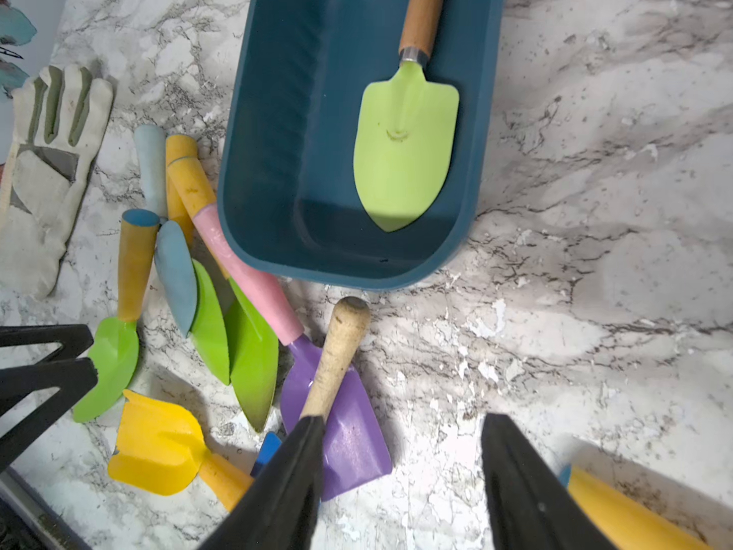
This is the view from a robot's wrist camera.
How much do I need to move up or down, in my own frame, to center the gripper on the yellow plastic toy shovel seen at [410, 108]? Use inches. Positive means up.
=> +2.5
Estimate the left/right move needed to align the gripper with the yellow plastic toy shovel seen at [410, 108]. Use inches. Count right as positive.
=> +0.3
how far is the hand from the pink handle seen at [259, 284] at the finger tips
Use inches.
=> 6.1
Please tell me the depth of the yellow plastic toy shovel seen at [410, 108] as seen from the camera. Use inches.
=> 8.9
